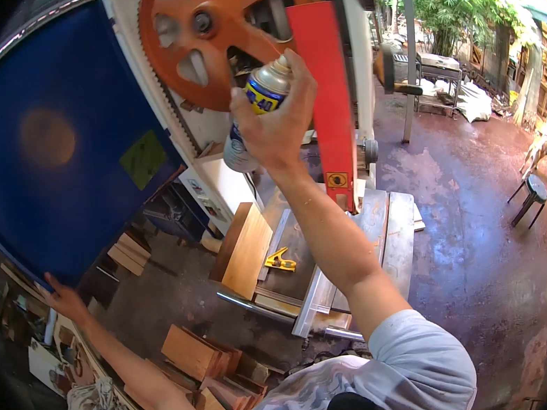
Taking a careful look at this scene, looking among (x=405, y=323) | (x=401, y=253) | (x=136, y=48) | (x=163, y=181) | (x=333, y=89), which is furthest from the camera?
(x=401, y=253)

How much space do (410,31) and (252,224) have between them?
220.1 centimetres

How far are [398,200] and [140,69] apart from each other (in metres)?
0.925

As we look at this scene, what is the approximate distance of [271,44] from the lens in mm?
264

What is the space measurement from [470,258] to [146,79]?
7.193 ft

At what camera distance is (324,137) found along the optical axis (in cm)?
34.3

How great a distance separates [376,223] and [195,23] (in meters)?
0.762

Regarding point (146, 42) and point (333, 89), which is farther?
point (146, 42)

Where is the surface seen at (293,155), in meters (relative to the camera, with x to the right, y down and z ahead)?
(0.024, -0.059, 0.254)

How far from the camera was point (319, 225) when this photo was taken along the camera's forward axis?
0.939ft

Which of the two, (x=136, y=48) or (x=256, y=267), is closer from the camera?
(x=136, y=48)

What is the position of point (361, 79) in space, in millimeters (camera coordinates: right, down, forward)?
(119, -173, 241)

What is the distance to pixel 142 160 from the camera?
0.450m

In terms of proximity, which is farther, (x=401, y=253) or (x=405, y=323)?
(x=401, y=253)

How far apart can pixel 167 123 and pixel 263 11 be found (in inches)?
13.81

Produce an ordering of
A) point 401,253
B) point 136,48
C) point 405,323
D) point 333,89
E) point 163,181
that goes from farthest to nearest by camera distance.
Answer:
1. point 401,253
2. point 163,181
3. point 136,48
4. point 333,89
5. point 405,323

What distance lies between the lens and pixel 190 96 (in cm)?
40.6

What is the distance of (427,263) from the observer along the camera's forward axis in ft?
4.170

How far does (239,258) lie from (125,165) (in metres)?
0.391

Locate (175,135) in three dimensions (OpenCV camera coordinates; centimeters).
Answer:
(-26.3, -18.2, 50.4)

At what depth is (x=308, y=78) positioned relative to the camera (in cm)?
20.2

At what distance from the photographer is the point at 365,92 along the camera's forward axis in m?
0.256

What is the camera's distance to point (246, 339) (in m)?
1.332
